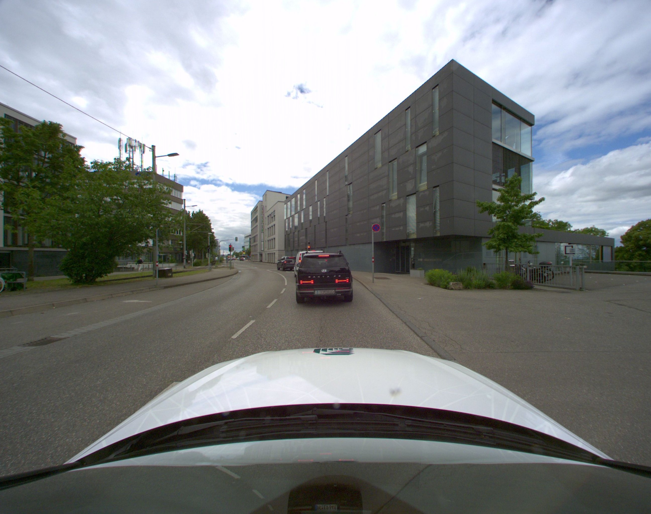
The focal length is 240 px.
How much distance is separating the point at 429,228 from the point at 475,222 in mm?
2823

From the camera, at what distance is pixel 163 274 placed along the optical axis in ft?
57.7

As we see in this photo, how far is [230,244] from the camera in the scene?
1265 inches

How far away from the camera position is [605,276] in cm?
1780

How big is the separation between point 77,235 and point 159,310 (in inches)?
370

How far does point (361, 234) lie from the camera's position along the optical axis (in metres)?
23.7

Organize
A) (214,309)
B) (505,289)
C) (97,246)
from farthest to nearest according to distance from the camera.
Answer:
1. (97,246)
2. (505,289)
3. (214,309)

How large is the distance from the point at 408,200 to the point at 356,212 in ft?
24.0

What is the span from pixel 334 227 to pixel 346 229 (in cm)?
305

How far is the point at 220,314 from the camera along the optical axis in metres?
6.91

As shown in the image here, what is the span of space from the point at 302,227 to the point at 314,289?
34.3 m

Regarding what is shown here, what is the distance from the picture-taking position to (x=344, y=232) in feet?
88.2

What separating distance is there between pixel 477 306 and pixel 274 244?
5798 centimetres

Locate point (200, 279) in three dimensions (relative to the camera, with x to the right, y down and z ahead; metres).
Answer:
(-9.08, 1.66, 17.07)

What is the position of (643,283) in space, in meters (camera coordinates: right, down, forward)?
(17.99, 1.57, 13.99)

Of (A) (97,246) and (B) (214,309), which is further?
(A) (97,246)

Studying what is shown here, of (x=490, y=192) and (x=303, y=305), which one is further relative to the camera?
(x=490, y=192)

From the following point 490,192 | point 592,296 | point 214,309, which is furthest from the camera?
point 490,192

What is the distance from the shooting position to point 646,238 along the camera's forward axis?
142 feet

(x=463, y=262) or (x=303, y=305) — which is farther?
(x=463, y=262)

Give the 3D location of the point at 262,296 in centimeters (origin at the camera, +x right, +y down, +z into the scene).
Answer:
(-270, 162, 974)

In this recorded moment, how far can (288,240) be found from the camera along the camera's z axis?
161 feet

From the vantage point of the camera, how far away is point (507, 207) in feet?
40.8
